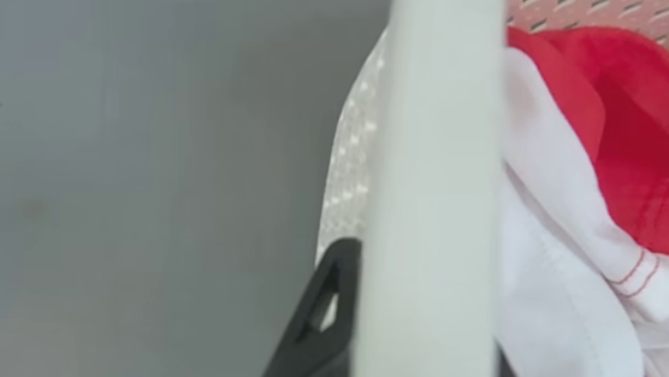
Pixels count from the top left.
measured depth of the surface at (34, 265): 20 cm
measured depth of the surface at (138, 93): 21 cm
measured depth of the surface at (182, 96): 21 cm
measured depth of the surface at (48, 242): 20 cm
